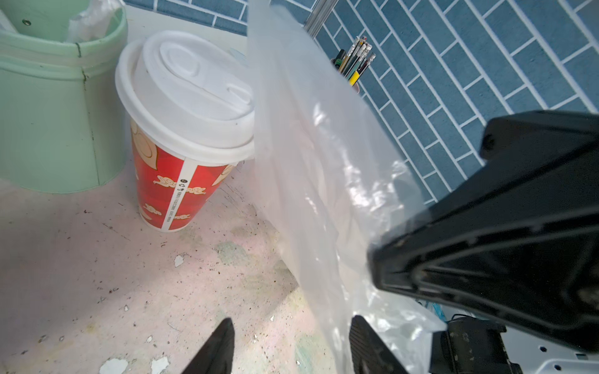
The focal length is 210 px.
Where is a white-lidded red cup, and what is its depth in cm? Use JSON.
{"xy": [184, 90], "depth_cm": 11.7}
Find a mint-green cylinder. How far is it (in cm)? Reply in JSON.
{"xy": [61, 107], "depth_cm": 13.8}
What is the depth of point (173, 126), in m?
0.116
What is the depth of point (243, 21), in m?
0.521
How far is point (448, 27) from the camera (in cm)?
47.1
